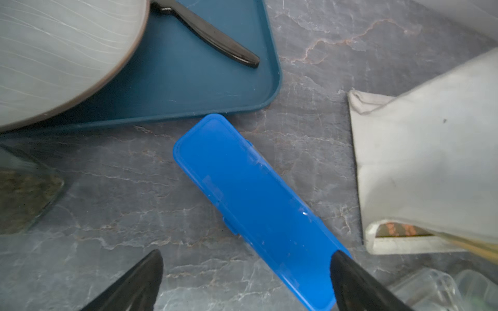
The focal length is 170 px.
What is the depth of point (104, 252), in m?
0.12
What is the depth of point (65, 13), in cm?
14.1
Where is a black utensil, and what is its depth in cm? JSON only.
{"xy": [210, 34], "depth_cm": 16.3}
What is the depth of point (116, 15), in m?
0.14
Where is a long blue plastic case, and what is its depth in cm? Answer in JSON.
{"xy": [242, 188], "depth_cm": 13.0}
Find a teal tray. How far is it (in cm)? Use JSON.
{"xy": [188, 89], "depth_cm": 15.5}
